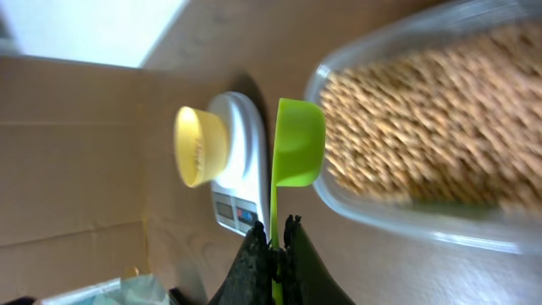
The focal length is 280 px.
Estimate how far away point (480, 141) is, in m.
0.147
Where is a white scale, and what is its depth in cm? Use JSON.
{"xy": [240, 186], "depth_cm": 40.9}
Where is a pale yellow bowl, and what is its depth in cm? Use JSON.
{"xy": [200, 126], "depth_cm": 36.5}
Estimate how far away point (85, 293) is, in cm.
97.3
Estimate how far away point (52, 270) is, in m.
0.918
